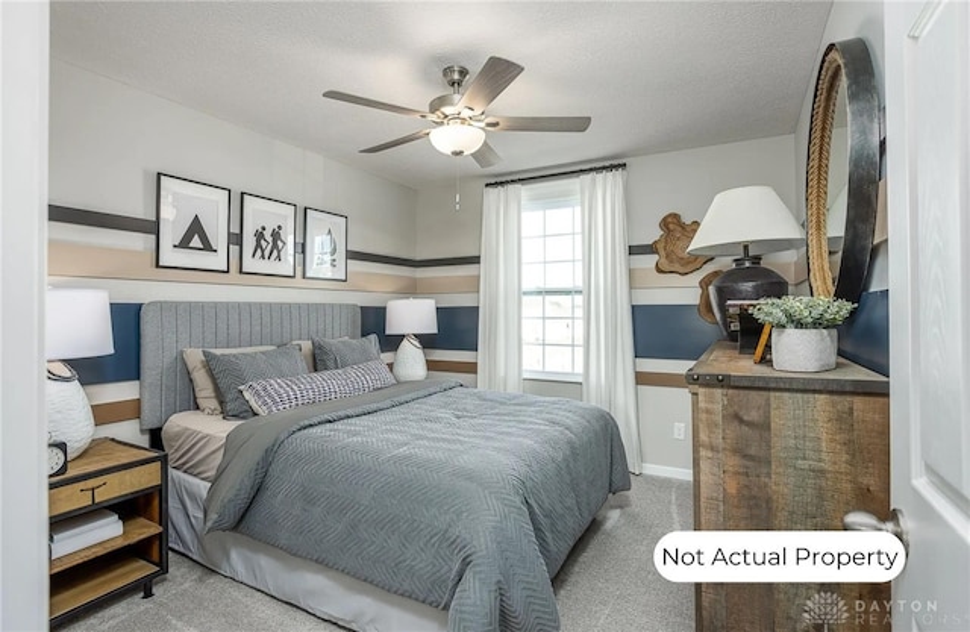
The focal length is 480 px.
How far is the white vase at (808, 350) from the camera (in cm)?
125.8
